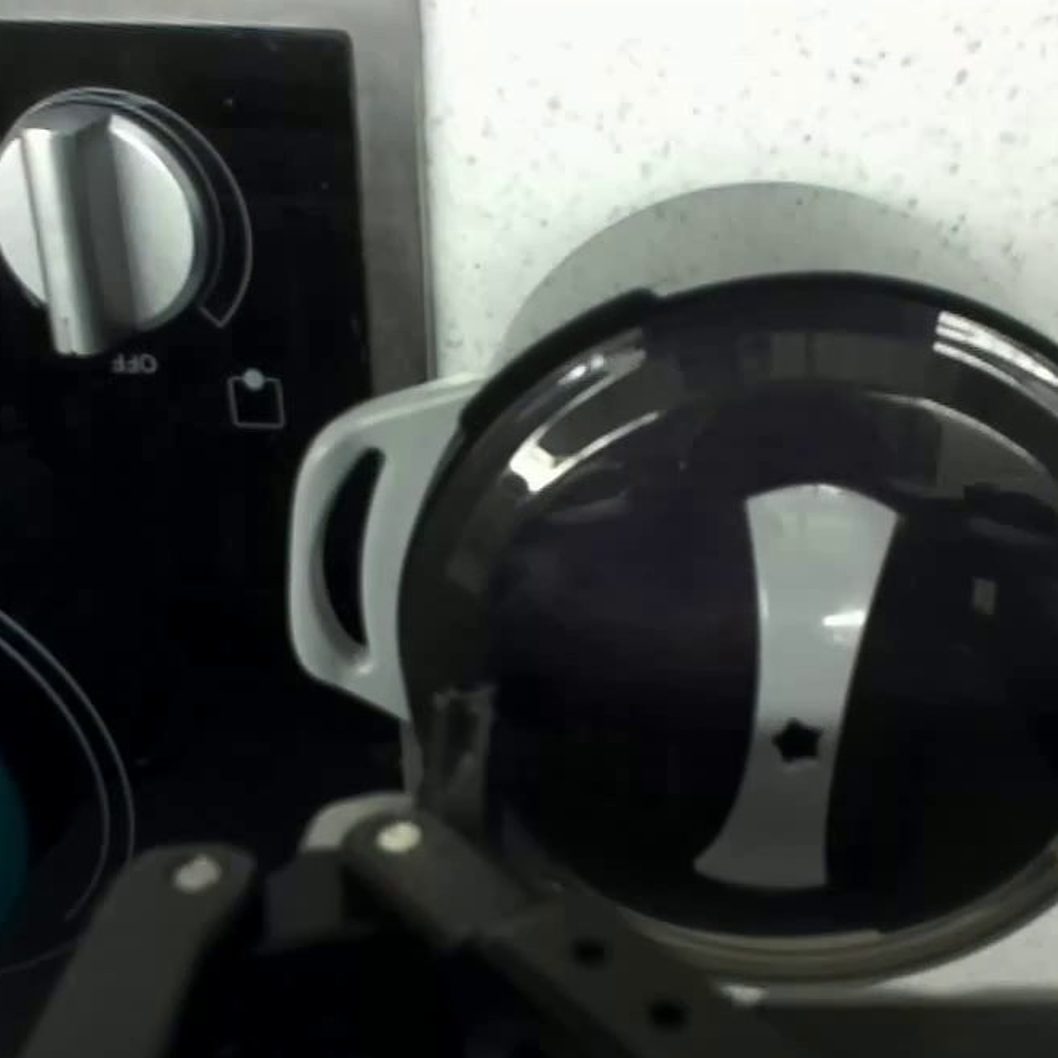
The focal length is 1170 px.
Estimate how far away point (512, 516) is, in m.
0.153
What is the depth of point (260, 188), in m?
0.218
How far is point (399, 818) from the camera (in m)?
0.122
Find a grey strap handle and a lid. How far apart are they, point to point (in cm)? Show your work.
Grey strap handle: at (397, 429), depth ≈ 16.6 cm
Lid: at (802, 530), depth ≈ 14.6 cm
Difference across the image ≈ 5.5 cm
Depth difference = 16.6 - 14.6 = 2.0 cm
Total distance = √(difference across the image² + depth difference²) = √(5.5² + 2.0²) = 5.9 cm
